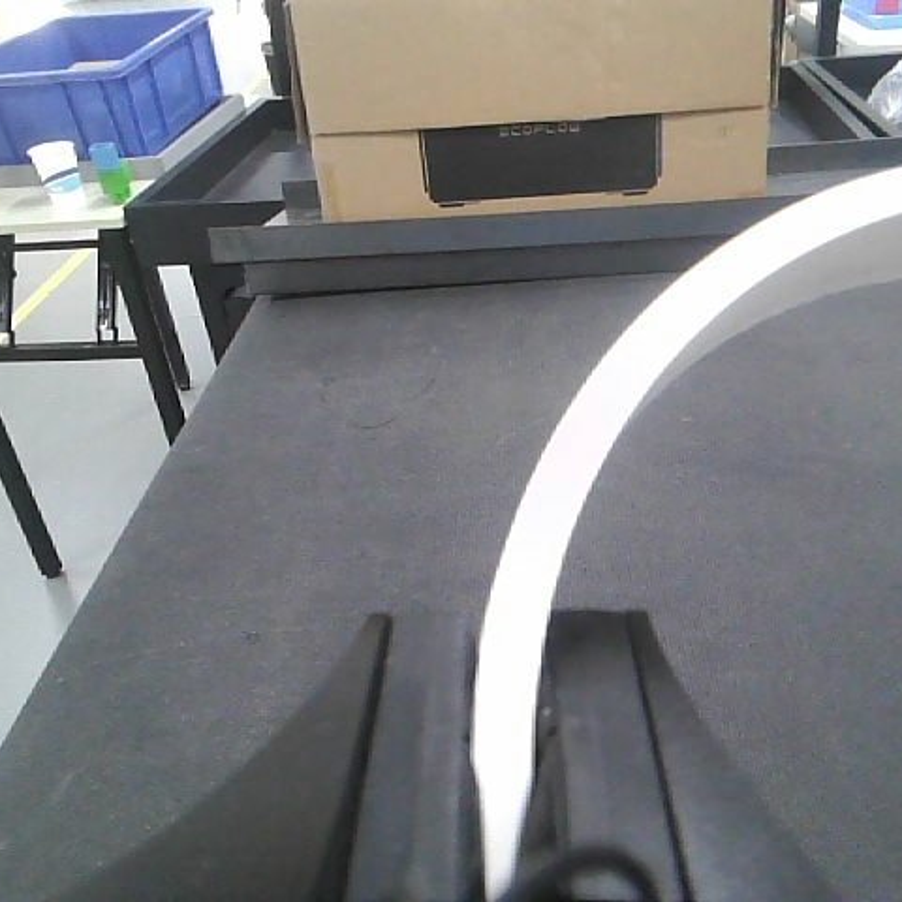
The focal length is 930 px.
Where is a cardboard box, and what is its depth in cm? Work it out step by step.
Pixel: (450, 108)
Edges: (307, 110), (765, 110)
Span in the image = 765 - 307 = 458 px
Real span ~ 46.5 cm
Distance from the camera = focal length * real span / span in the image = 930 * 46.5 / 458 = 94.4 cm
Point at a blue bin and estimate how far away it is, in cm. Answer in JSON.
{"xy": [145, 83], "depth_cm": 158.5}
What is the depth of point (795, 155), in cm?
120.4
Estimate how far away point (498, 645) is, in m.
0.095
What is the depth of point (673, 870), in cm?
6.8
